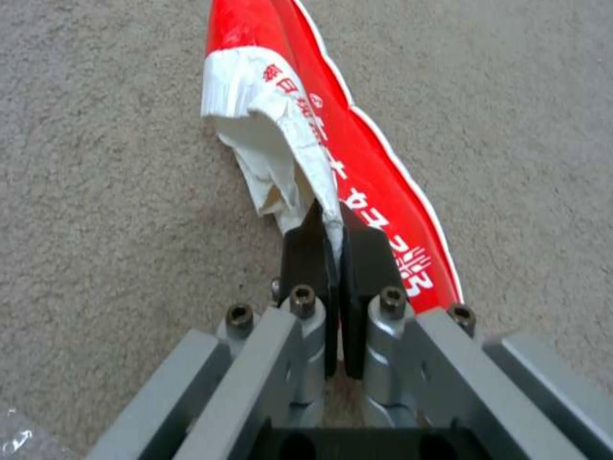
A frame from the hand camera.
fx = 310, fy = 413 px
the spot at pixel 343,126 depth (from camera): 6.7 in
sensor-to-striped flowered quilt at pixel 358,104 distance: no striped flowered quilt visible
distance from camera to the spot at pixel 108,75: 6.9 in
